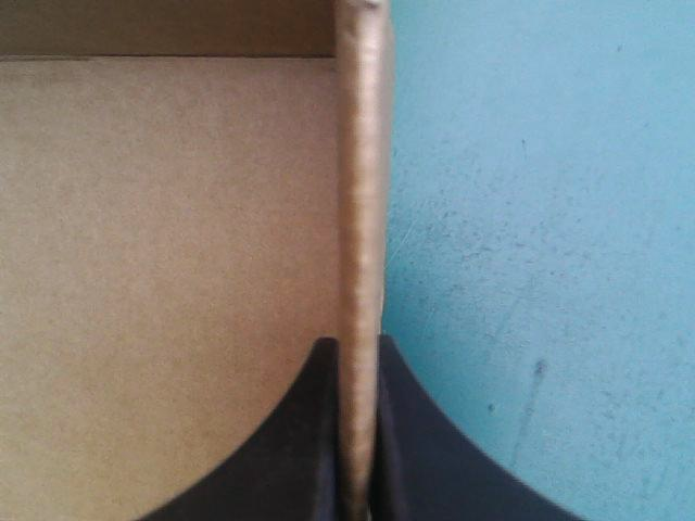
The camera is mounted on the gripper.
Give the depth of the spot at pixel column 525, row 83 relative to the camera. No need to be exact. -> Approximately 37 centimetres
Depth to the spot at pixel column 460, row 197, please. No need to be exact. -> Approximately 36 centimetres
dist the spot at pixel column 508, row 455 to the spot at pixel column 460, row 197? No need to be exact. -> Approximately 16 centimetres
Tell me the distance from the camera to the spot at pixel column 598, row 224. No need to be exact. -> Approximately 34 centimetres
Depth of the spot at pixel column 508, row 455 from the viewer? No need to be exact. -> Approximately 32 centimetres
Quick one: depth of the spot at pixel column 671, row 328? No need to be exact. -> Approximately 32 centimetres
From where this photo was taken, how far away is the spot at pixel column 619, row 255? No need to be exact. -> Approximately 33 centimetres
